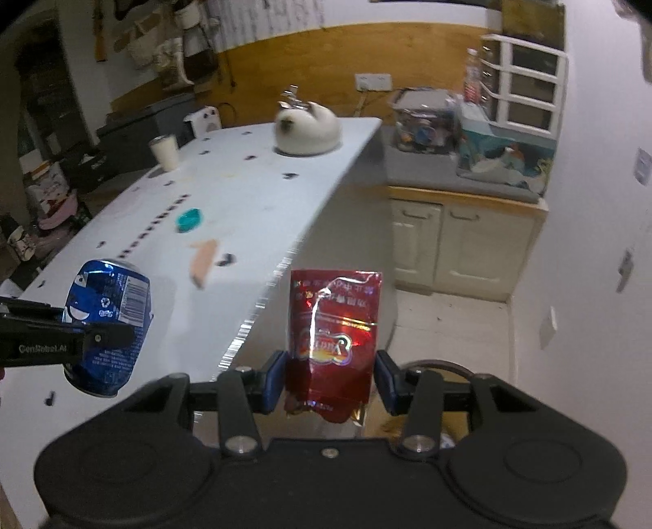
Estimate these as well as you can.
How far does the red foil packet at 336,326 lie from the point of view of this shot, in cm? No need to be exact.
~13cm

Tell me: the surface at 316,210 or the surface at 435,93, which is nearer the camera?
The surface at 316,210

What's the spatial distance between the surface at 567,352 and the red foil packet at 336,326, in cm? No need to be exact.
~71cm

Next, the distance between the surface at 435,93 and the surface at 453,75. [cm] No need to be exact.
~20cm

Check whether the distance from the camera to the surface at 135,326 exceeds 9cm. True or false?
True

